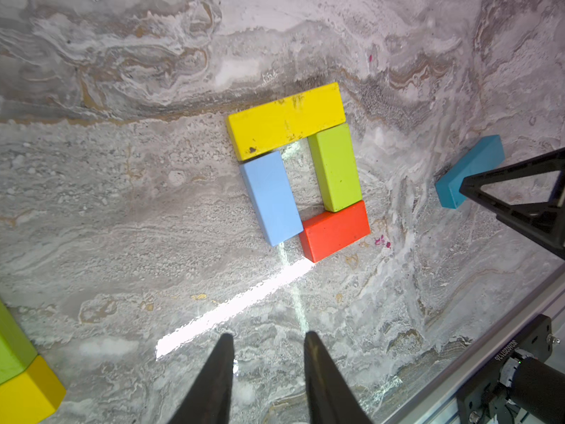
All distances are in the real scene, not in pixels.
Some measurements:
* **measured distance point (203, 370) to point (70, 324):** 13.0 cm
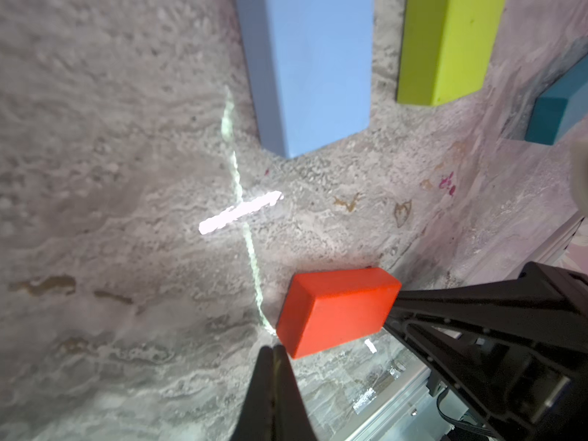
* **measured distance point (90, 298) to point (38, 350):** 1.7 cm
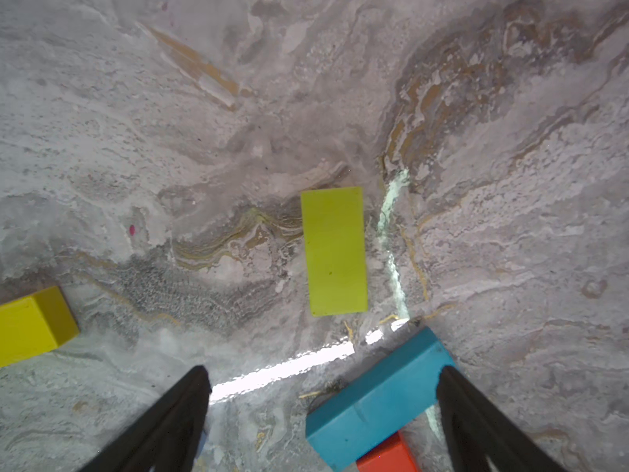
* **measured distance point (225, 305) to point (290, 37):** 13.5 cm
